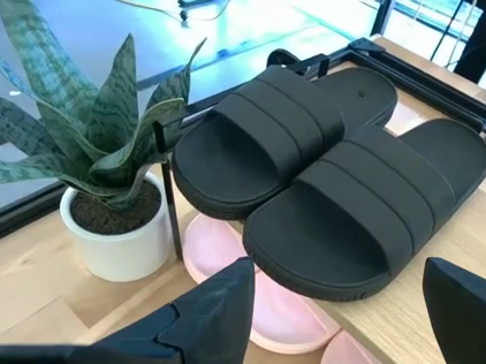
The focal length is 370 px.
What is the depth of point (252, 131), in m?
0.27
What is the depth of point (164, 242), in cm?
38.9
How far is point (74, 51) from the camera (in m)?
2.15
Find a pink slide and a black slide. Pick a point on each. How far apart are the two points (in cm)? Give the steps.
Pink slide: pixel (295, 328), depth: about 37.3 cm
Black slide: pixel (335, 235), depth: about 25.1 cm
Difference across the image: about 10.5 cm
Depth difference = 37.3 - 25.1 = 12.2 cm
Straight-line distance = sqrt(difference across the image^2 + depth difference^2) = sqrt(10.5^2 + 12.2^2) = 16.1 cm
